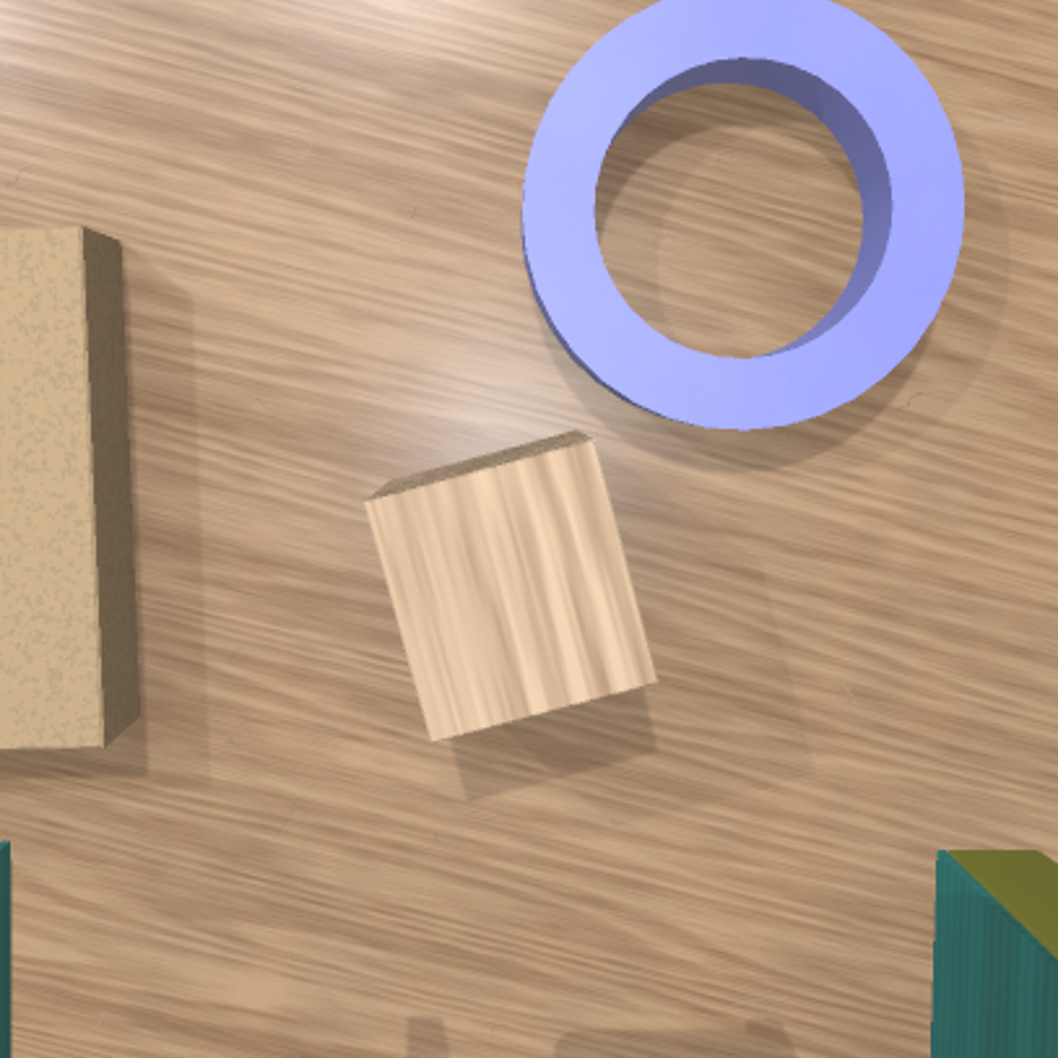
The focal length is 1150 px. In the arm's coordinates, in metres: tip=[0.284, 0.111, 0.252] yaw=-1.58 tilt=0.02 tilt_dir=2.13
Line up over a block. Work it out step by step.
Block: pixel (510, 586)
Where the gripper would land: (490, 606)
Offset right in the image ≈ 0.005 m
Offset up in the image ≈ 0.005 m
Image right, in the arm's axes = (cos(yaw), sin(yaw)) = (cos(-1.58), sin(-1.58)) = (-0.009, -1.000)
Image up, in the arm's axes = (-sin(yaw), cos(yaw)) = (1.000, -0.009)
Move = offset right · image right + offset up · image up = 0.005 · (-0.009, -1.000) + 0.005 · (1.000, -0.009) = (0.005, -0.005) m
New position = tip + move = (0.284, 0.111) + (0.005, -0.005) = (0.289, 0.106) m
Length of the move = √(0.005² + (-0.005)²) = 0.007 m
Lined up already (within 0.02 m)? 0.007 < 0.02, so yes
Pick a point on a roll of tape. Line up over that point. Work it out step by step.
Roll of tape: pixel (879, 154)
Where the gripper would land: (490, 606)
Offset right in the image ≈ 0.098 m
Offset up in the image ≈ 0.111 m
Image right, in the arm's axes = (cos(yaw), sin(yaw)) = (cos(-1.58), sin(-1.58)) = (-0.009, -1.000)
Image up, in the arm's axes = (-sin(yaw), cos(yaw)) = (1.000, -0.009)
Move = offset right · image right + offset up · image up = 0.098 · (-0.009, -1.000) + 0.111 · (1.000, -0.009) = (0.110, -0.099) m
New position = tip + move = (0.284, 0.111) + (0.110, -0.099) = (0.394, 0.012) m
Length of the move = √(0.110² + (-0.099)²) = 0.148 m
Lined up already (within 0.02 m)? 0.148 ≥ 0.02, so no
